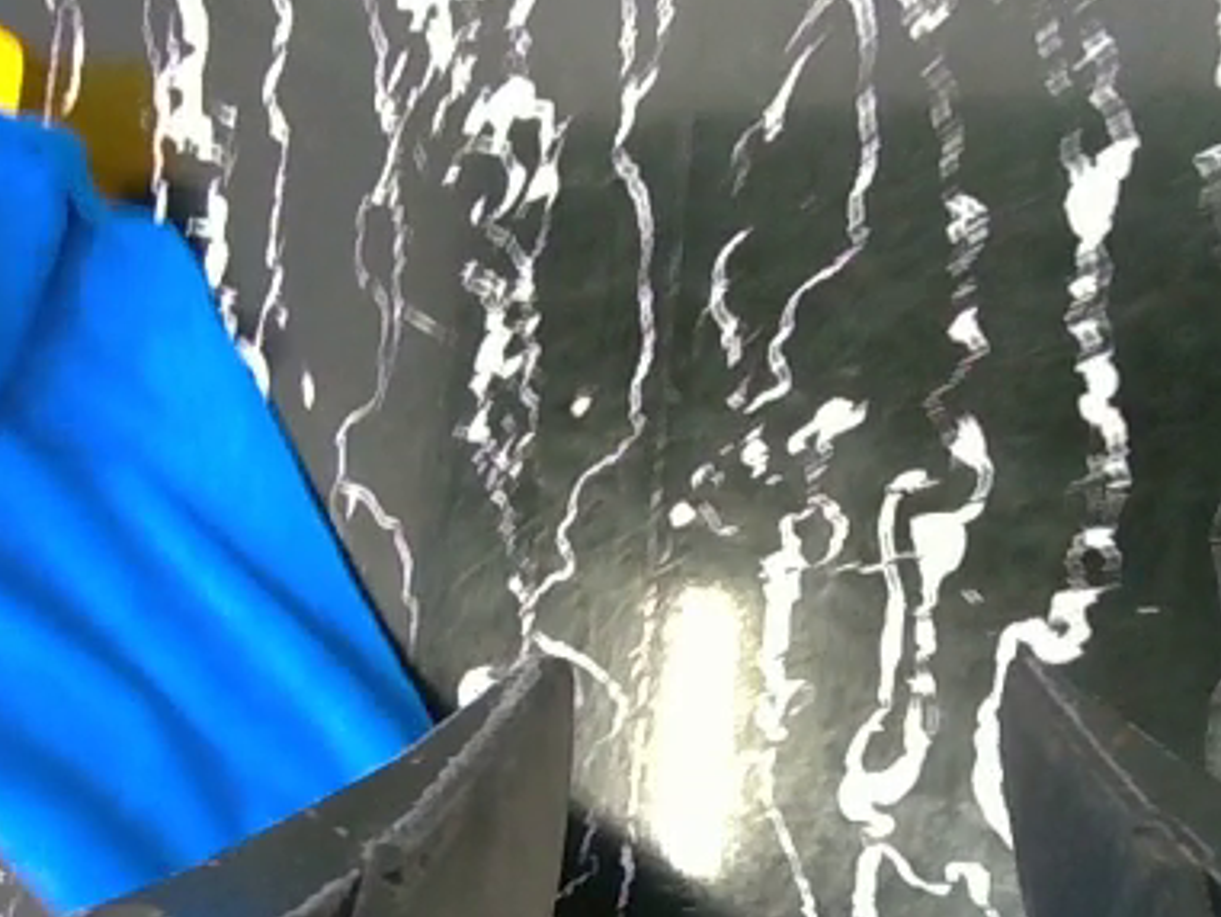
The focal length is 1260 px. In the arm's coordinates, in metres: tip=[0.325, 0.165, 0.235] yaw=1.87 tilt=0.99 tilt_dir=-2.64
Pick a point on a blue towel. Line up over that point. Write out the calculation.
Blue towel: pixel (56, 559)
Spot straight below the gripper: (1014, 657)
Gap right in the image ≈ -0.299 m
Gap up in the image ≈ 0.032 m
Image right, in the arm's axes = (cos(yaw), sin(yaw)) = (cos(1.87), sin(1.87)) = (-0.295, 0.956)
Image up, in the arm's axes = (-sin(yaw), cos(yaw)) = (-0.956, -0.295)
Move = gap right * image right + gap up * image up = -0.299 * (-0.295, 0.956) + 0.032 * (-0.956, -0.295) = (0.058, -0.295) m
Target = tip + move = (0.325, 0.165) + (0.058, -0.295) = (0.383, -0.130) m
Length of the move = sqrt(0.058^2 + (-0.295)^2) = 0.301 m
Lined up to begin with (within 0.02 m)? 0.301 >= 0.02, so no
